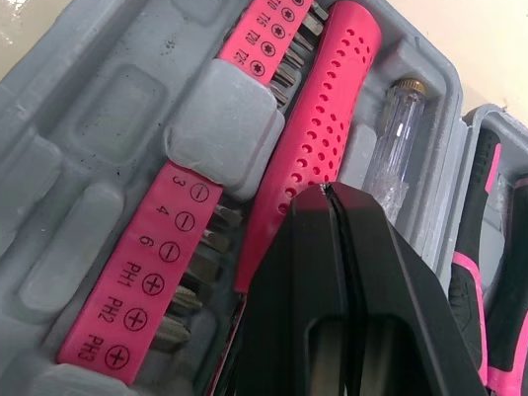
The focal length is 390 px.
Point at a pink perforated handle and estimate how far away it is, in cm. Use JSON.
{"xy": [107, 342], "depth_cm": 7.7}
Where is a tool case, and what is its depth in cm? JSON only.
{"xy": [70, 134], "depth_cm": 8.4}
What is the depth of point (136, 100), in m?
0.094
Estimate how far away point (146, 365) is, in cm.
8.8
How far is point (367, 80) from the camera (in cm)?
13.8
